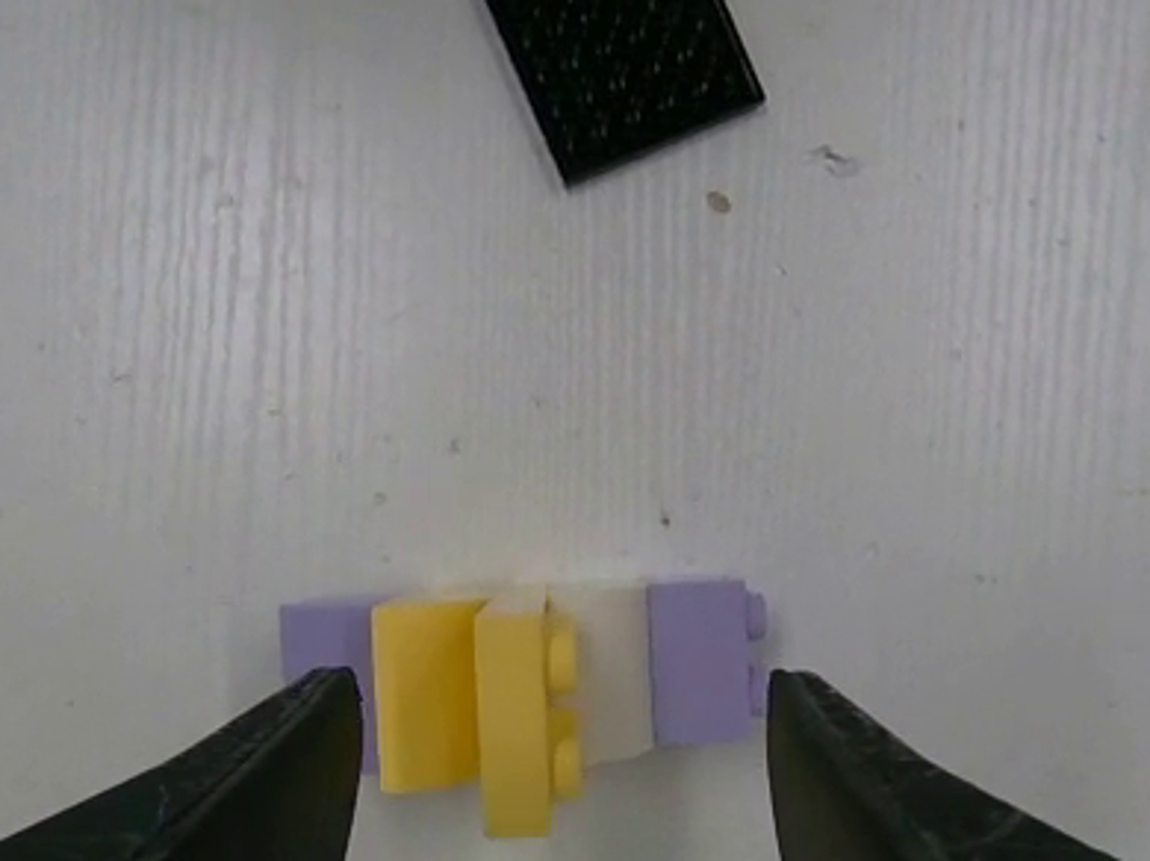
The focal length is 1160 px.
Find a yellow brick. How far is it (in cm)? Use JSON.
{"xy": [420, 641], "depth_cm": 19.2}
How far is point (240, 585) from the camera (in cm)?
25.2
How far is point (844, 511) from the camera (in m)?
0.26
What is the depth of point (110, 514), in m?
0.25
